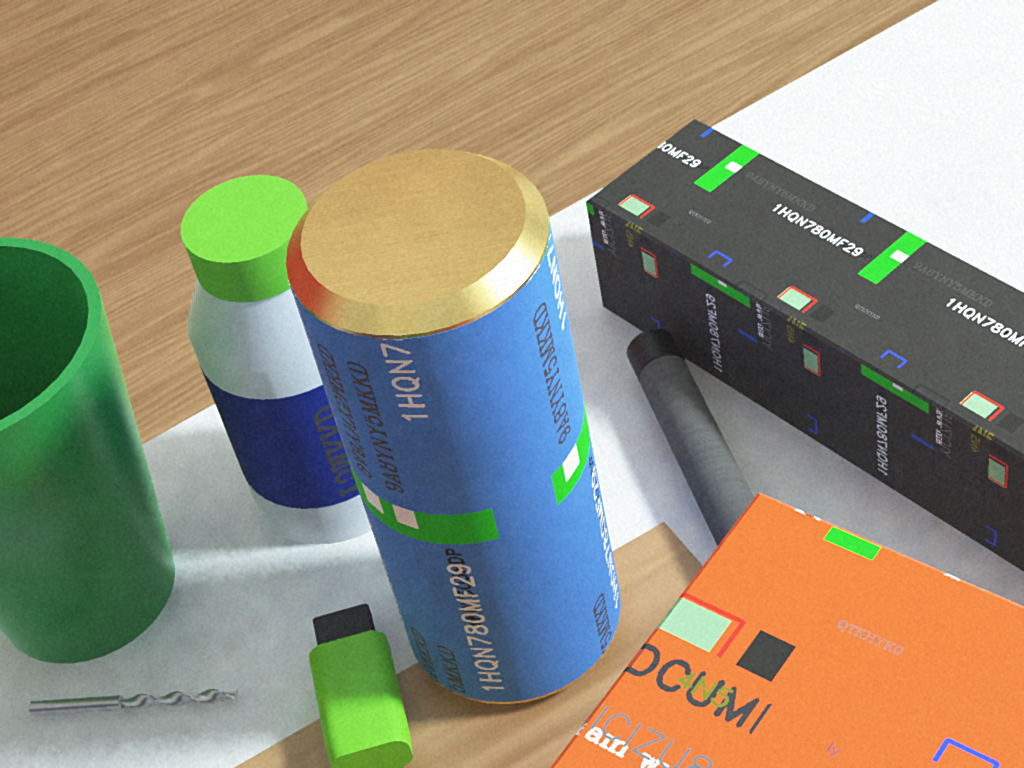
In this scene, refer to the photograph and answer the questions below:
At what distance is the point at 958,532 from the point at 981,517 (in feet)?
0.043

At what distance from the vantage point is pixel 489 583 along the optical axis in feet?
1.353

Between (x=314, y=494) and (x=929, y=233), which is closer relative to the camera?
(x=314, y=494)

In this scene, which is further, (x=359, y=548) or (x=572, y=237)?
(x=572, y=237)

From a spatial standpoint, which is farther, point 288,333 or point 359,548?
point 359,548

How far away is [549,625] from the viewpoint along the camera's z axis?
429 millimetres

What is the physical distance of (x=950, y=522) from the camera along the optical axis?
0.467 m

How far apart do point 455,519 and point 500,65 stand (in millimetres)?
1523

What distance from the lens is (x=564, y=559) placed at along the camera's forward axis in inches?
16.44

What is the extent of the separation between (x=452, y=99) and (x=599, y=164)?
0.616 ft

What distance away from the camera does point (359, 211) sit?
37.6 centimetres

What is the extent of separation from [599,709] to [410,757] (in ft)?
0.673

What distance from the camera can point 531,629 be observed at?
42.7cm

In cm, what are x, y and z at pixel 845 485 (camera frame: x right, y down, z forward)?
(8.5, 2.6, 48.2)

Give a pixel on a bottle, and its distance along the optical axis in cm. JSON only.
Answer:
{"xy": [267, 361], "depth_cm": 44.7}

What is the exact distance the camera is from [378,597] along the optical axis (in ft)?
1.578

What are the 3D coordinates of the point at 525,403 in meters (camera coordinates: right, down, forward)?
(0.003, 0.004, 0.379)

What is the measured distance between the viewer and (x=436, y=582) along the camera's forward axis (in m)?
0.415
